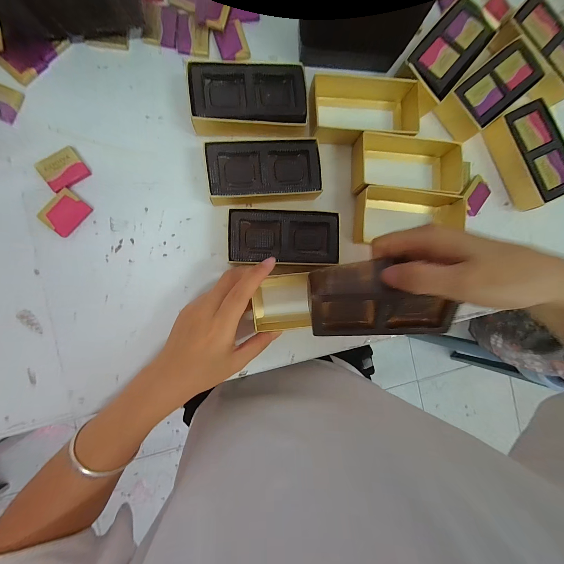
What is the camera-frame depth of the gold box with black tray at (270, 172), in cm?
26.2
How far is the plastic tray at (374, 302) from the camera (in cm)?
19.5
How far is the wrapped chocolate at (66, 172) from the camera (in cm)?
24.7
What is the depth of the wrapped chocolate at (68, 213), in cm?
24.8
